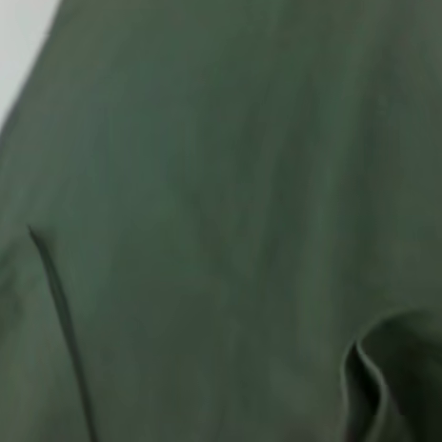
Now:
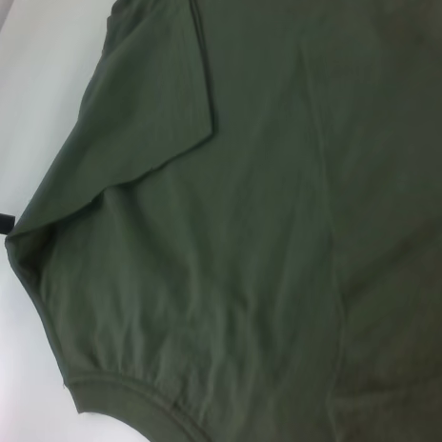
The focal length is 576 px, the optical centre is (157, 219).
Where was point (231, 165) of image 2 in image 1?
out of view
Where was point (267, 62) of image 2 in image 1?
[176, 393]
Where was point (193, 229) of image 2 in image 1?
out of view
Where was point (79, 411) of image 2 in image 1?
out of view
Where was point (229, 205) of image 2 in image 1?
out of view
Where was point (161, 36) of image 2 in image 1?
[12, 315]
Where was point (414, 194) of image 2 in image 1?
out of view
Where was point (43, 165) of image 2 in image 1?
out of view
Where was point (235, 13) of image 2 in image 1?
[119, 306]
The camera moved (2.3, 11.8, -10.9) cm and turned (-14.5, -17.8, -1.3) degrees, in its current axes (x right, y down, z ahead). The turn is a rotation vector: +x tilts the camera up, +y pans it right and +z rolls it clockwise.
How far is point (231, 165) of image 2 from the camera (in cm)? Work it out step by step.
Same point in image 1: out of view, so can't triangulate
Depth: about 37.5 cm
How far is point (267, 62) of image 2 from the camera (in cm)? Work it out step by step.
Same point in image 1: (176, 393)
Lens distortion: small
With the camera's turn undone = (176, 393) rotated by (14.5, 17.8, 1.3) degrees = (357, 249)
Shift in y = 249 - 62 = 187 px
Pixels from centre = 249 - 219 = 30 px
Depth = (focal length * move down - pixels from centre * move ahead) / shift = (576 * 11.8 - 30 * (-10.9)) / 187 = (6796.8 - (-327)) / 187 = 7123.8 / 187 = 38.1 cm
